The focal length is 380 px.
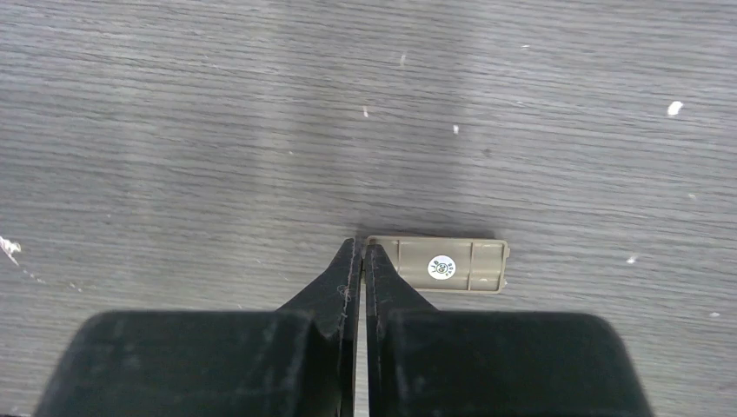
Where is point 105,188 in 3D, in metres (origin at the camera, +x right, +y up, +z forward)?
(-0.109, 0.009, 0.154)

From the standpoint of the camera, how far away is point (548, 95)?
5.44 inches

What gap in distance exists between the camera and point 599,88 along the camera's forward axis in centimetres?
13.7

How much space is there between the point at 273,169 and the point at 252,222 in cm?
2.5

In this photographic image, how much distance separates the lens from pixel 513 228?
6.10 inches

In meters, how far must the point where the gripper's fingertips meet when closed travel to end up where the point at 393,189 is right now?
0.03

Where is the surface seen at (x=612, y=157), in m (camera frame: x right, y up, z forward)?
(0.094, 0.020, 0.145)

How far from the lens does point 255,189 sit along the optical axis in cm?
15.2

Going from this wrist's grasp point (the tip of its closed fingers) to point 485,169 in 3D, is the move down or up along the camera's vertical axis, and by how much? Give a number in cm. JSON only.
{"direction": "up", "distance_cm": 3.3}

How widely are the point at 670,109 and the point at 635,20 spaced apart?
0.04m

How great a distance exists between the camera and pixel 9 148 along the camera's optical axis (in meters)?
0.15

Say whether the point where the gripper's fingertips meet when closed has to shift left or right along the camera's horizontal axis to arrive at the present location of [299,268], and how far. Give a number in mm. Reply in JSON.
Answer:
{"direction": "left", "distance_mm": 28}

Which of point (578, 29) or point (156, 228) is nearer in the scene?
point (578, 29)

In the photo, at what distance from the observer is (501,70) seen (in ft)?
0.45

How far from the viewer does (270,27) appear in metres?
0.13

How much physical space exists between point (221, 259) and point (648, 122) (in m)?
0.18

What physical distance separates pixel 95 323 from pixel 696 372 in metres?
0.24

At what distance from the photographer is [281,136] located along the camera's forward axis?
0.477 feet

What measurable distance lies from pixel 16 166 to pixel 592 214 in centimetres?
23.6

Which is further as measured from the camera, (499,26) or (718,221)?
(718,221)

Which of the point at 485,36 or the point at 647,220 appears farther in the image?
the point at 647,220

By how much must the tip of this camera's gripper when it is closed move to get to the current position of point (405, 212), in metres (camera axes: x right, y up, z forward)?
(0.017, 0.016, 0.004)

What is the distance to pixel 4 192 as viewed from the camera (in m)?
0.15

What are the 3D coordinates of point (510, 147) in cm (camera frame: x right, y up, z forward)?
(5.4, 2.4, 14.4)

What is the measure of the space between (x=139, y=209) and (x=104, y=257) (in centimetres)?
3.0
